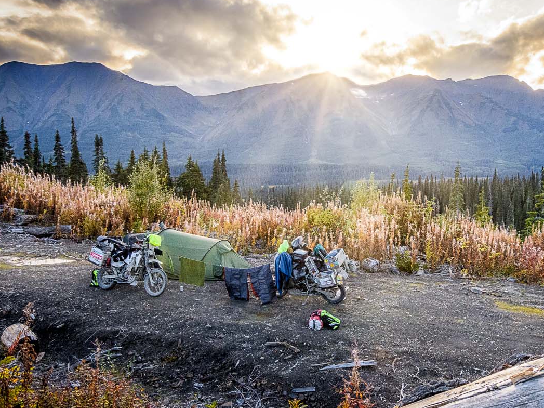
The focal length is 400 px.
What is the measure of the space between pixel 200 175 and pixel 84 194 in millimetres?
40804

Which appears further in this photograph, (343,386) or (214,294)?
(214,294)

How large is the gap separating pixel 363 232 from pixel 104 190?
12.2 metres

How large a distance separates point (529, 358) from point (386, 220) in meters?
11.3

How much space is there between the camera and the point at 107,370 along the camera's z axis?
19.3 feet

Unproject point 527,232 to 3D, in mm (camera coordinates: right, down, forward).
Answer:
(9940, 1155, 13716)

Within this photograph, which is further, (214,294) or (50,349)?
(214,294)

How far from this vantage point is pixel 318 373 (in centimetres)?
511

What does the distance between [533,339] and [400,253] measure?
5704mm

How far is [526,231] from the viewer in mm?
14970

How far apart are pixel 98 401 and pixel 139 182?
504 inches

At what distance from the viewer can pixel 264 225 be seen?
1468 centimetres

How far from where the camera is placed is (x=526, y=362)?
211cm

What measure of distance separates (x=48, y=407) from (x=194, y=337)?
255 centimetres

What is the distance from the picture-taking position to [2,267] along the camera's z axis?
1021 cm

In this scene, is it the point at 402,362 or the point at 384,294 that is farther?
the point at 384,294

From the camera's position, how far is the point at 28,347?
5.24 m

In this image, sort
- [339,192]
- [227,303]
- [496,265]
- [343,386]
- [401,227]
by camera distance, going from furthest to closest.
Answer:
[339,192], [401,227], [496,265], [227,303], [343,386]

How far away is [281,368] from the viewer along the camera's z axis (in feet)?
17.7

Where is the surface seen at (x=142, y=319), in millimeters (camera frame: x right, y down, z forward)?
(-1983, 1916, 7320)

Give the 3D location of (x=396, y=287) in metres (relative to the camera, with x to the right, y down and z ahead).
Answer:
(3.02, 2.00, 9.11)

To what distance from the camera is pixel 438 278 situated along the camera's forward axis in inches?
396

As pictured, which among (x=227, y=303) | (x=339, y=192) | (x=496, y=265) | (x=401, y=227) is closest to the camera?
(x=227, y=303)
